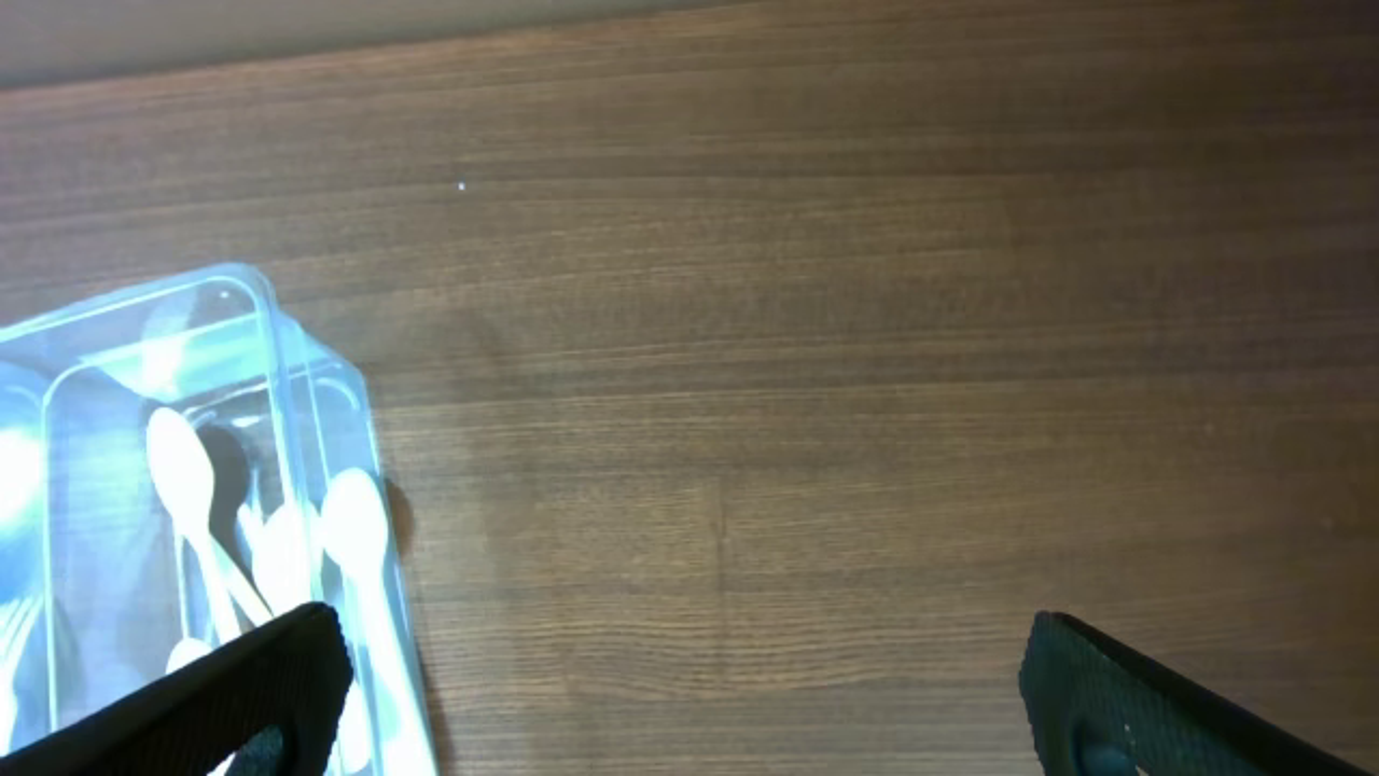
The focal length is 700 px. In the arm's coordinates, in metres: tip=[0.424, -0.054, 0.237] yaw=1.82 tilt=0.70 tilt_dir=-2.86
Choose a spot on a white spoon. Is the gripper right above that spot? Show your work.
White spoon: at (352, 509)
Spot straight below the gripper: (695, 599)
Offset right in the image ≈ -0.168 m
Offset up in the image ≈ 0.040 m
Image right, in the arm's axes = (cos(yaw), sin(yaw)) = (cos(1.82), sin(1.82)) = (-0.247, 0.969)
Image up, in the arm's axes = (-sin(yaw), cos(yaw)) = (-0.969, -0.247)
Move = offset right × image right + offset up × image up = -0.168 × (-0.247, 0.969) + 0.040 × (-0.969, -0.247) = (0.003, -0.173) m
New position = tip + move = (0.424, -0.054) + (0.003, -0.173) = (0.427, -0.227) m
Distance to move = √(0.003² + (-0.173)²) = 0.173 m
Lined up (within 0.02 m)? 0.173 ≥ 0.02, so no
